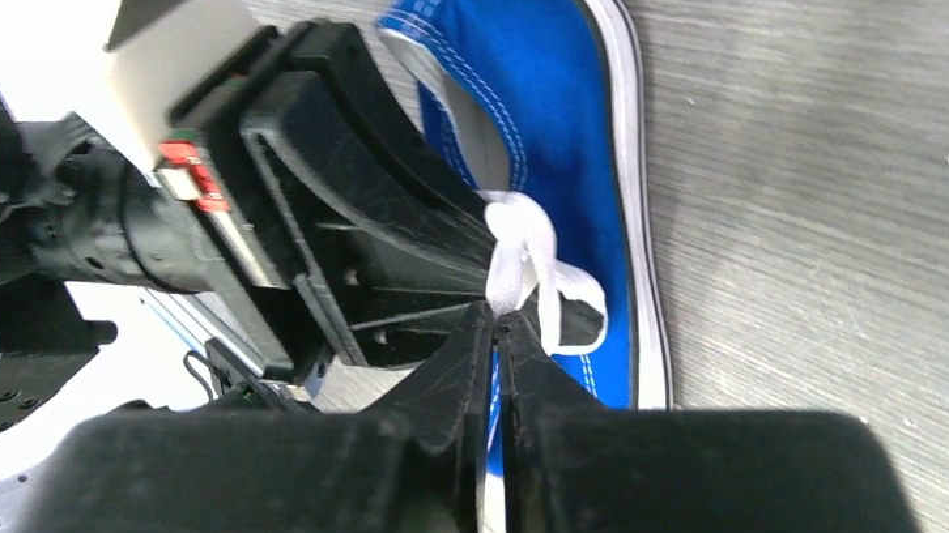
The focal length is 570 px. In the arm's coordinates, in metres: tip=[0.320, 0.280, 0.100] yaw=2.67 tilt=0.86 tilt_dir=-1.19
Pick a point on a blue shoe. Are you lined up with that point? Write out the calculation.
Blue shoe: at (513, 39)
Spot straight below the gripper: (630, 246)
Error right in the picture ≈ -0.025 m
Error up in the picture ≈ 0.068 m
Picture right, in the arm's axes = (cos(yaw), sin(yaw)) = (cos(2.67), sin(2.67)) = (-0.891, 0.454)
Picture up, in the arm's axes = (-sin(yaw), cos(yaw)) = (-0.454, -0.891)
Move = error right * picture right + error up * picture up = -0.025 * (-0.891, 0.454) + 0.068 * (-0.454, -0.891) = (-0.009, -0.072) m
Goal = tip + move = (0.320, 0.280) + (-0.009, -0.072) = (0.311, 0.208) m
Length of the move = sqrt((-0.009)^2 + (-0.072)^2) = 0.073 m
Lined up (within 0.02 m)? 0.073 >= 0.02, so no
